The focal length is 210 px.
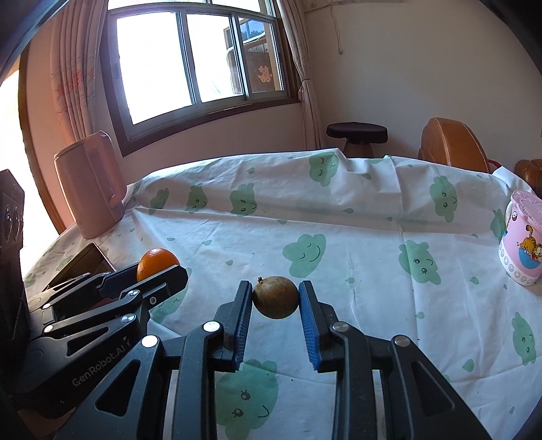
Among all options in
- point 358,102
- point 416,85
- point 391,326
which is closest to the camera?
point 391,326

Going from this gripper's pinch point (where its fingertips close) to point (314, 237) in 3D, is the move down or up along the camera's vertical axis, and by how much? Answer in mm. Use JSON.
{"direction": "up", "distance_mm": 32}

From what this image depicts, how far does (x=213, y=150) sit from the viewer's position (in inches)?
52.99

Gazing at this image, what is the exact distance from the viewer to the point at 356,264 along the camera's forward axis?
19.2 cm

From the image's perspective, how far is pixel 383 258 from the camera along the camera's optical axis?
19.0 centimetres

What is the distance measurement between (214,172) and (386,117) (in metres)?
2.19

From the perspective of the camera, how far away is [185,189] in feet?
1.12

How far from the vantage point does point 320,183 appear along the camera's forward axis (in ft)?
0.88

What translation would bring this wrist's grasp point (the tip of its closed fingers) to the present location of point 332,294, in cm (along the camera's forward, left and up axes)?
(3.9, -5.0, -1.7)

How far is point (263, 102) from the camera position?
5.093 feet

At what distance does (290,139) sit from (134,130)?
1506 mm

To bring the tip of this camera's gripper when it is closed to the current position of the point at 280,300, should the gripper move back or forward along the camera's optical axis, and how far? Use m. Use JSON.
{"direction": "back", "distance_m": 0.019}

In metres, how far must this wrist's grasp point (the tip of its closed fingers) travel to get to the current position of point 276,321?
0.04

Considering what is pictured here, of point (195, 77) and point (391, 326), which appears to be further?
point (195, 77)

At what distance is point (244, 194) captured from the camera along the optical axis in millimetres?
296

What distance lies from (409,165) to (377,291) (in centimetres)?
19.1

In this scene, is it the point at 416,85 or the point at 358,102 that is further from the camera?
the point at 358,102

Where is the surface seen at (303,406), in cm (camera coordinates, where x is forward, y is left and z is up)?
(9.9, -1.9, -11.2)

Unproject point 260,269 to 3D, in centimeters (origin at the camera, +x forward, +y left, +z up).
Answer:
(20.7, 1.3, -3.7)

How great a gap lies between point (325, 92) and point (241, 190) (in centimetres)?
230.0

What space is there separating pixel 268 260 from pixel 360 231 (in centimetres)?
11.2

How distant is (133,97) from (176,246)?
1226 millimetres

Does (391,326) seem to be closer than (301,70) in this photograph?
Yes

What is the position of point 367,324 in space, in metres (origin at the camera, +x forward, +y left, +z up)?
(0.138, -0.073, -0.070)

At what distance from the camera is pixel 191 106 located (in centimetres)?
114.3

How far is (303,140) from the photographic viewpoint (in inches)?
84.42

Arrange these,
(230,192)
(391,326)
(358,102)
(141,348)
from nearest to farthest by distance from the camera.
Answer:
(141,348) → (391,326) → (230,192) → (358,102)
